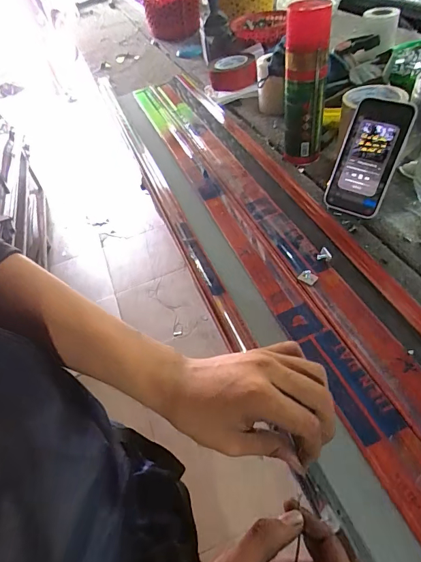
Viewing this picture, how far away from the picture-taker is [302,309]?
453 millimetres

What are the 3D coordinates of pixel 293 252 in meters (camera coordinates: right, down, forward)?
(0.113, -0.038, 0.519)

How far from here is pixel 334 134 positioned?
714mm

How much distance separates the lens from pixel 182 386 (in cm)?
32.7

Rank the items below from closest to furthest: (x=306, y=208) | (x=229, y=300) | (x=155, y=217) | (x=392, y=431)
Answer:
(x=392, y=431) → (x=229, y=300) → (x=306, y=208) → (x=155, y=217)

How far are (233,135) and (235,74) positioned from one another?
25.5 cm

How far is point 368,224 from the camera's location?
0.565m

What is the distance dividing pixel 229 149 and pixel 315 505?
2.021ft

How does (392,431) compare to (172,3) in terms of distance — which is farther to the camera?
(172,3)

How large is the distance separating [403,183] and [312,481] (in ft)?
1.648

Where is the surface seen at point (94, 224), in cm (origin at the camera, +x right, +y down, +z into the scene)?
(-73.4, -36.0, 242.2)

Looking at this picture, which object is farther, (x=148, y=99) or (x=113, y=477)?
(x=148, y=99)

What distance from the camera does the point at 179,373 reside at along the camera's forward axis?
0.337m

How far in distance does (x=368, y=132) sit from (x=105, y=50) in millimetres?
1249

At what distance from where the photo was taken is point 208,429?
320 millimetres

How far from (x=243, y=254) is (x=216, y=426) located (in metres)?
0.272

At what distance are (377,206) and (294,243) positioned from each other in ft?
0.459

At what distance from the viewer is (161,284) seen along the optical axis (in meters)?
2.016

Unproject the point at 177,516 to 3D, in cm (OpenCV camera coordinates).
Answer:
(-4.1, 29.3, 48.3)

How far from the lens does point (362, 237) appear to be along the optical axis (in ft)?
1.788

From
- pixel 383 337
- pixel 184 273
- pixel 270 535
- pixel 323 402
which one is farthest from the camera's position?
pixel 184 273

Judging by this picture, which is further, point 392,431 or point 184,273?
point 184,273

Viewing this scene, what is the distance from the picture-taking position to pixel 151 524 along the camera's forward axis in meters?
0.401
